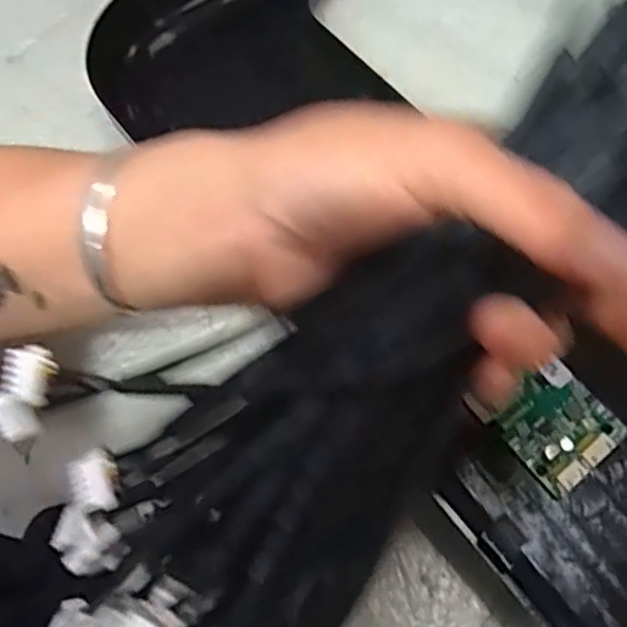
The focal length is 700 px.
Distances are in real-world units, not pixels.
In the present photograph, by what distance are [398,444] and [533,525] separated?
0.512ft

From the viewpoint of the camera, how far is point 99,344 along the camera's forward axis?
372mm

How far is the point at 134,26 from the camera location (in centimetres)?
42.5

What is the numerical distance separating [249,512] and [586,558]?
0.610 ft

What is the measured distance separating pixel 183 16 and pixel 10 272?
0.871 ft

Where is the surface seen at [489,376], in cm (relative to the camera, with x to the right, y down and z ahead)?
(4.6, 1.6, 18.2)

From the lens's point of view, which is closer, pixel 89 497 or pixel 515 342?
pixel 515 342

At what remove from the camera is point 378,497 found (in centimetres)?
19.6

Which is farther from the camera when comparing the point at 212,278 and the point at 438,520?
the point at 438,520

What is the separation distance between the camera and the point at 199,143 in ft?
0.697

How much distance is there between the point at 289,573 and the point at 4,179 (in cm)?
16.8

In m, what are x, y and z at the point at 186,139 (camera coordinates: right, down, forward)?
(-0.039, -0.054, 0.216)

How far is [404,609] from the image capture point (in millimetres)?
310

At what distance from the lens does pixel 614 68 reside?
17.6 cm

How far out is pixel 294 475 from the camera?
19.3 cm

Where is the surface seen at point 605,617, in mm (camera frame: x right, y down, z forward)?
(124, 127, 302)

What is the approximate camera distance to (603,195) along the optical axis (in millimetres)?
173

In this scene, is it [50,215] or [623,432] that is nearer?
[50,215]

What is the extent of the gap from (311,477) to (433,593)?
150 mm

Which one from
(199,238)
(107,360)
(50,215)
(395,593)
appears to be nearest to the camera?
(199,238)

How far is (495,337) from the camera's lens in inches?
6.90

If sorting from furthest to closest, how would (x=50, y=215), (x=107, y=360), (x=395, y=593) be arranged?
1. (x=107, y=360)
2. (x=395, y=593)
3. (x=50, y=215)

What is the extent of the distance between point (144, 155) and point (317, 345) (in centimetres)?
8.7
